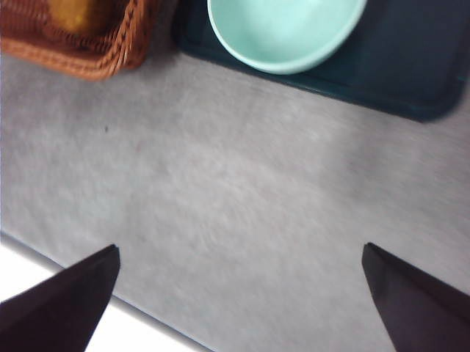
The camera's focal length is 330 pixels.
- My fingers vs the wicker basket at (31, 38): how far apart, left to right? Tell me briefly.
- Just about 21.9 centimetres to the left.
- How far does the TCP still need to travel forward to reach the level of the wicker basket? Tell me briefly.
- 27.2 centimetres along the approach axis.
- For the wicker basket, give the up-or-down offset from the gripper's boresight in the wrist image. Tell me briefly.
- Target offset 8.0 centimetres up.
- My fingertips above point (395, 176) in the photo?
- No.
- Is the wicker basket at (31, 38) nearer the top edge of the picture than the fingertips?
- Yes.
